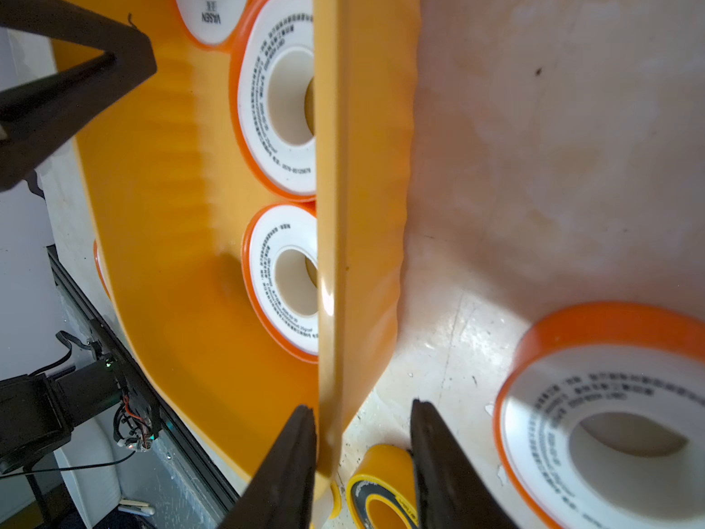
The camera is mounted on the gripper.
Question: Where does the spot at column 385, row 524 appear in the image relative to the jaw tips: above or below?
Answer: Below.

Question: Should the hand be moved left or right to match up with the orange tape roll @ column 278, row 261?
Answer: Left.

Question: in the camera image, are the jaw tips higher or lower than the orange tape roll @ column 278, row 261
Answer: Lower.

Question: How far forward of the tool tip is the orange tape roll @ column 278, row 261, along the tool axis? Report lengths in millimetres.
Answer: 70 mm.

